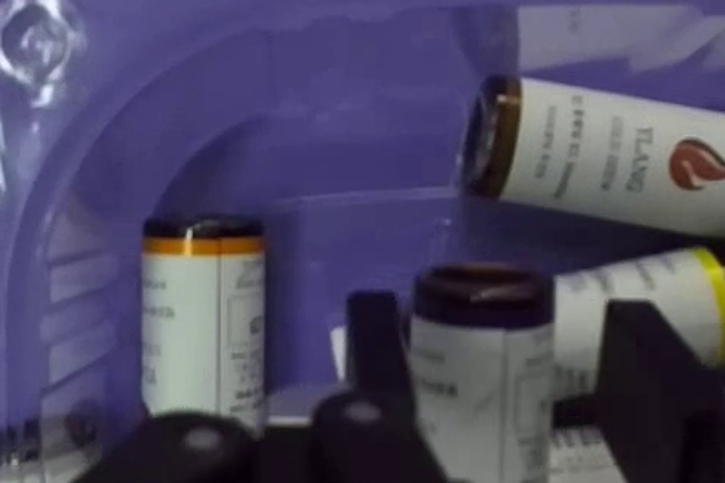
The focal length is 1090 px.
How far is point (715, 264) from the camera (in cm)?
20.4
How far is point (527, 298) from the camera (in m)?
0.175
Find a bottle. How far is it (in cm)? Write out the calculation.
Position in the image: (590, 153)
Endpoints: (669, 229), (691, 108)
Apparent size = sqrt((691 - 669)^2 + (229 - 108)^2) = 123 px
Real size: about 2.3 cm
Depth = focal length * real size / apparent size = 1090 * 2.3 / 123 = 20.4 cm
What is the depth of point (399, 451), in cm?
11.9
